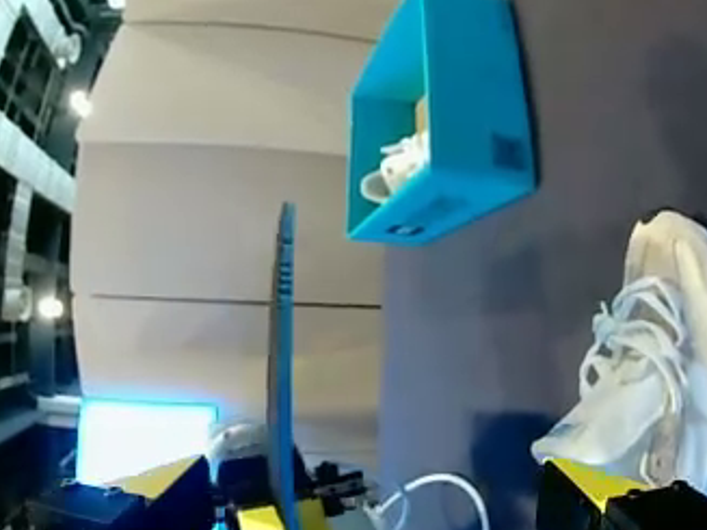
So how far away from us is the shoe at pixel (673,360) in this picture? ~0.2 meters
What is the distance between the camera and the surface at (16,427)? ~5.3 meters
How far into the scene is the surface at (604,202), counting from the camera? ~0.4 meters
